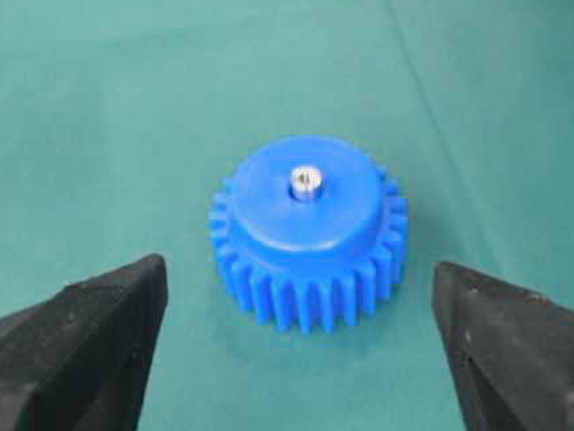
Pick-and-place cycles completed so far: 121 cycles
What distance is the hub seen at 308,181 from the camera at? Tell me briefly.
The depth is 13 inches.
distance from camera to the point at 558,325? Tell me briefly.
Estimated at 5 inches.
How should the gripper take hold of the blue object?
Grip it gently from opposite sides
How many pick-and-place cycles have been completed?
121 cycles
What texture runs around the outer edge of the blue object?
Evenly spaced vertical ridges
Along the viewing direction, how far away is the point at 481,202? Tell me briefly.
Somewhere near 15 inches.
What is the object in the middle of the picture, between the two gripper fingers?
It is a blue plastic gear with a small metal pin in its center.
